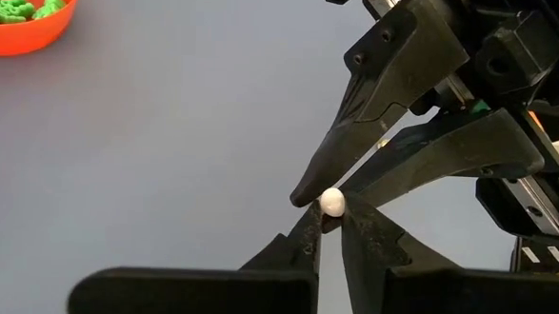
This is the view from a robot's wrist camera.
Relative to the camera, the point at (554,118) sits at a depth of 5 inches.
From the look of it, the point at (174,247) is 9 inches from the camera.
The z-distance from the camera to the point at (469,45) is 4 inches.
In this image, the depth of the point at (390,187) is roughly 4 inches.
The camera depth at the point at (266,78) is 13 inches.
Looking through the camera, the point at (39,81) is about 9 inches away.
The point at (315,39) has a depth from the camera of 16 inches.
